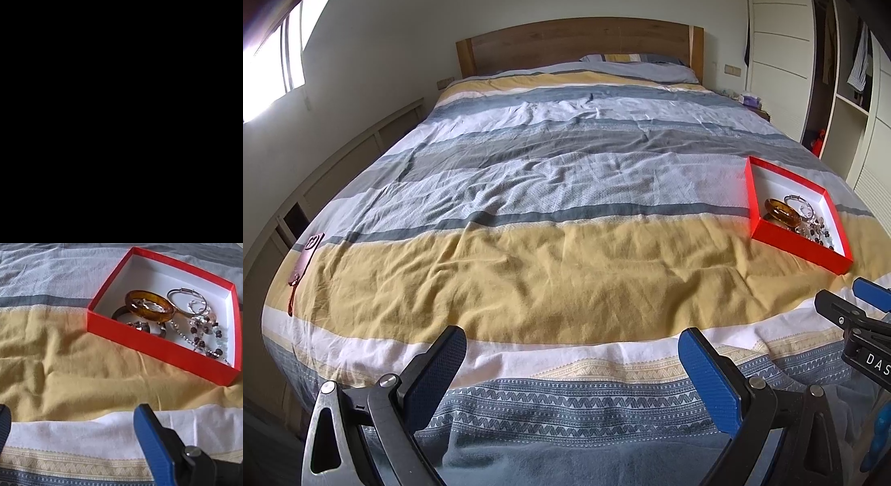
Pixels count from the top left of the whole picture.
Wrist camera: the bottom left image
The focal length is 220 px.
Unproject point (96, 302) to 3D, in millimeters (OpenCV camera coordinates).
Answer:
(-31, -80, 280)

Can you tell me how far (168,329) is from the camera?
1.024ft

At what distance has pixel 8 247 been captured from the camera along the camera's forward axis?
0.405m

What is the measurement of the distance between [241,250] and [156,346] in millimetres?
686

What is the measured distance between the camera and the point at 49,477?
0.151m

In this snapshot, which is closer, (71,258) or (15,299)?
(15,299)

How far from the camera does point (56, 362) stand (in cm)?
24.6

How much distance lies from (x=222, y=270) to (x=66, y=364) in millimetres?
452

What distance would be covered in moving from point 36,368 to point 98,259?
274 millimetres

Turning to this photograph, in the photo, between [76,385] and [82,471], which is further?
[76,385]

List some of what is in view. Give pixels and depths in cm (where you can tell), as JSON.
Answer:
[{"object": "silver bangle", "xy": [186, 296]}, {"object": "amber bangle", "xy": [150, 307]}, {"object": "beaded necklace", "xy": [207, 333]}, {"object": "shallow red box", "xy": [156, 346], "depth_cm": 26.4}]

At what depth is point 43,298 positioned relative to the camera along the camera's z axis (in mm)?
306

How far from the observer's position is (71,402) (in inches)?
8.31

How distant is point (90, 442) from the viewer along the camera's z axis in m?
0.178

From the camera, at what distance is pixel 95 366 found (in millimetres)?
254

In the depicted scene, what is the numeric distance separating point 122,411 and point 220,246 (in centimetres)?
68.6

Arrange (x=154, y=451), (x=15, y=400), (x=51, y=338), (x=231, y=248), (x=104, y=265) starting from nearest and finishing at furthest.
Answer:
(x=154, y=451) → (x=15, y=400) → (x=51, y=338) → (x=104, y=265) → (x=231, y=248)

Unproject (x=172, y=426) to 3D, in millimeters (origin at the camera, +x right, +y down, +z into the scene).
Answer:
(50, 57, 201)
